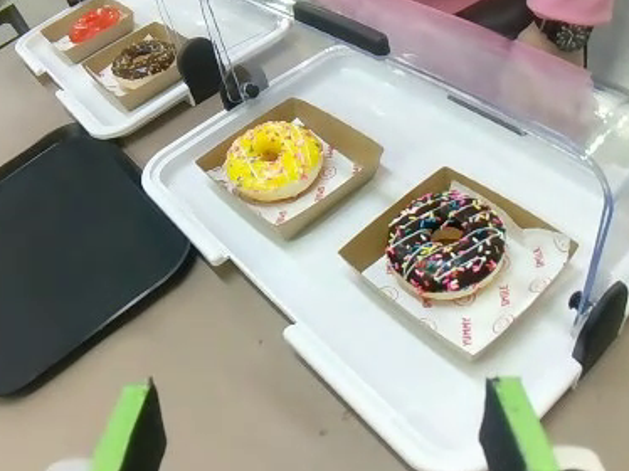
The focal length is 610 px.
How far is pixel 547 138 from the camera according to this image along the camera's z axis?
12.08 inches

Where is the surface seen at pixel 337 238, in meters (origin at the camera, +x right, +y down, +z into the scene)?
(0.020, 0.002, 0.520)

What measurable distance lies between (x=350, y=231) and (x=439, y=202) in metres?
0.088

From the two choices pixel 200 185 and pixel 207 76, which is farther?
pixel 207 76

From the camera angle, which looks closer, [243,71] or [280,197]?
[280,197]

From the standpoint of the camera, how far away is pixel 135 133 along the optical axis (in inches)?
27.51

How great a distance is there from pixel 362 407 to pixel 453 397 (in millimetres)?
63

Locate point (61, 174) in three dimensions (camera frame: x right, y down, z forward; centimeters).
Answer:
(-30.4, -7.2, 68.3)

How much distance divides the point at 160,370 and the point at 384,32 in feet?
1.015

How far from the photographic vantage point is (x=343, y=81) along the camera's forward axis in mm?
674

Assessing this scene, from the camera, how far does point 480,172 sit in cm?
53.7

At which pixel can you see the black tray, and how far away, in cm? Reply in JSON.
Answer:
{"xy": [54, 253], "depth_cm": 59.2}

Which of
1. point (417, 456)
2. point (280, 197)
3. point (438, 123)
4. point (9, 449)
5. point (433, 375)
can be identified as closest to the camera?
point (417, 456)

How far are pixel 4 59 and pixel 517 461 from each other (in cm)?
109.7

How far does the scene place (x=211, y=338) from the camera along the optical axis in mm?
482

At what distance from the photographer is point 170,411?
0.443 meters

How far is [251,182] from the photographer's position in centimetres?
54.8

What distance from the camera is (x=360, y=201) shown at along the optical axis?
546mm
